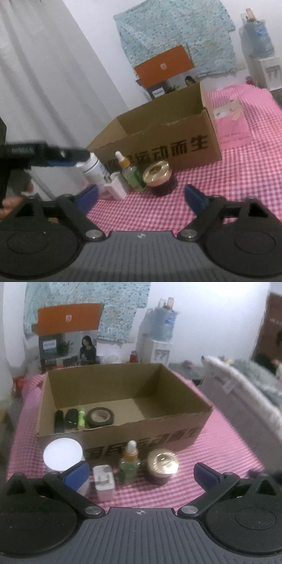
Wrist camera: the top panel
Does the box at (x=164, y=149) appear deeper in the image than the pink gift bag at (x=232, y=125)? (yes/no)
No.

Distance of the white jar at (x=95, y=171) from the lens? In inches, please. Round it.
14 in.

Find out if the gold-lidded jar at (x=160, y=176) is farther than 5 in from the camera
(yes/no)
Yes.

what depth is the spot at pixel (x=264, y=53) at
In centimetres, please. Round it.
110 cm.

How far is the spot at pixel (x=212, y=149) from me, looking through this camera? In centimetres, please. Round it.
28 cm.

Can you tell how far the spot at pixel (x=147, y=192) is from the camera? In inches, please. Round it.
13 in.

